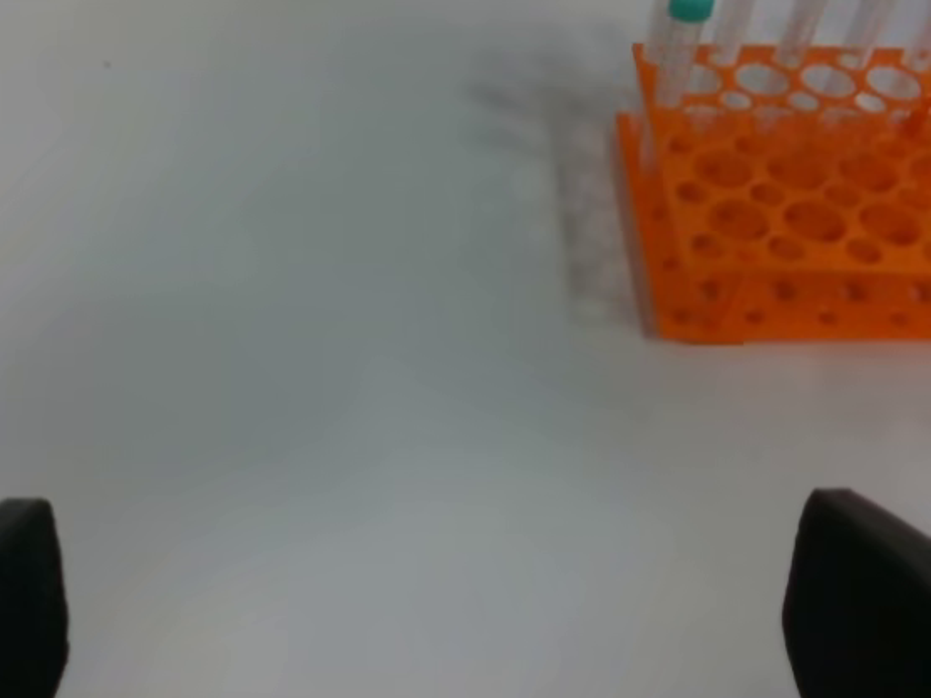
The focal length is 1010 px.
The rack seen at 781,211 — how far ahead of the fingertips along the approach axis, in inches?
The rack seen at 781,211 is 14.0 inches ahead.

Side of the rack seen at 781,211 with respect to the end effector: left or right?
Hmm, right.

